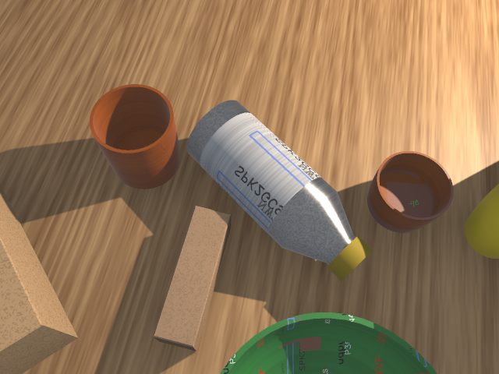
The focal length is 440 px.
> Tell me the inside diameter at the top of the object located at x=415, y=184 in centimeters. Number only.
5.1
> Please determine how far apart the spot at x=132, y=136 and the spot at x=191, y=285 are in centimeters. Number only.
13.9
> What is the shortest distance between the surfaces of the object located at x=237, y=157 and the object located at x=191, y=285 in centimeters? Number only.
1.0
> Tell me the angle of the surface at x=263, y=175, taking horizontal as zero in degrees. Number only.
21
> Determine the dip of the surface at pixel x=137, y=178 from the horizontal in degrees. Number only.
88
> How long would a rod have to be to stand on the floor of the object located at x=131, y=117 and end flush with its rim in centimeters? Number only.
5.4
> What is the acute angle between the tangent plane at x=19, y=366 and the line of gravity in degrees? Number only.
0
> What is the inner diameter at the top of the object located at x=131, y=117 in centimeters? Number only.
5.1
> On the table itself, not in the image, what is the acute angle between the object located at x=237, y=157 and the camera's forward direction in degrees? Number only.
48
